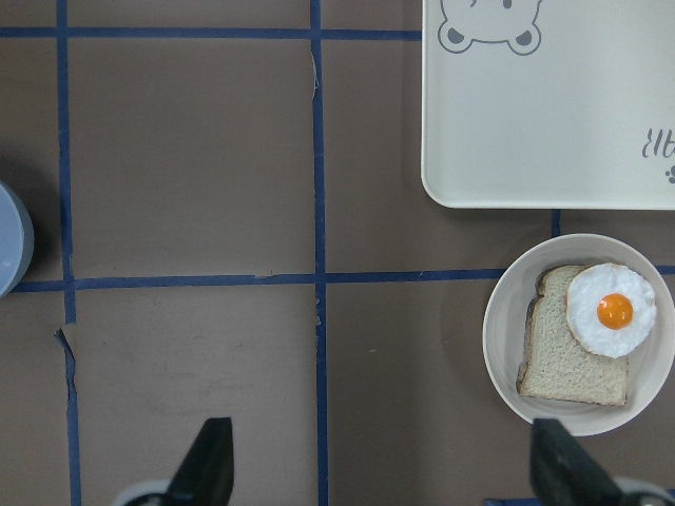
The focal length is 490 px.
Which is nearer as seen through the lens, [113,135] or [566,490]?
[566,490]

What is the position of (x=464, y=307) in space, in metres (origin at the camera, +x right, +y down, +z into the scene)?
(0.121, 0.055, 0.503)

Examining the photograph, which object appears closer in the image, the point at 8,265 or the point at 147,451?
the point at 8,265

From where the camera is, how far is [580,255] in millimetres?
485

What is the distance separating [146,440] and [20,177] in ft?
0.916

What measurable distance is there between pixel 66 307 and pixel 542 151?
488mm

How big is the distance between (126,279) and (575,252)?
1.437 ft

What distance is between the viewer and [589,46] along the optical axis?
481mm

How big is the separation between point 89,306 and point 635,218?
1.816ft

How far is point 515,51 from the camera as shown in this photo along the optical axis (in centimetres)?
47.6

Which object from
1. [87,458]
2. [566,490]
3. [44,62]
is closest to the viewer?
[566,490]

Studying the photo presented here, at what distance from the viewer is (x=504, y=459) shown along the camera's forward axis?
20.74 inches

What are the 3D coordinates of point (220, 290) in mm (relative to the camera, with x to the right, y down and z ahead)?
(-122, 36, 481)

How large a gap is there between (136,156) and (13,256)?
0.146 m

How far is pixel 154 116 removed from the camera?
46.0cm

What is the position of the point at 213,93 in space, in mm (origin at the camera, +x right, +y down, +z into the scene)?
(-125, -151, 462)

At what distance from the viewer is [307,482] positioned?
1.655ft

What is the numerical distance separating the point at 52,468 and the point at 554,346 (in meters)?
0.511

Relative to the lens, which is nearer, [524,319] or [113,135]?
[113,135]

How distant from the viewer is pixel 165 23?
45.3cm

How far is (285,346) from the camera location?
491mm

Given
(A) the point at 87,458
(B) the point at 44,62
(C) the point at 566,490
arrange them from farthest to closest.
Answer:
(A) the point at 87,458 > (B) the point at 44,62 > (C) the point at 566,490

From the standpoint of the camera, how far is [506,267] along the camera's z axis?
0.501 meters
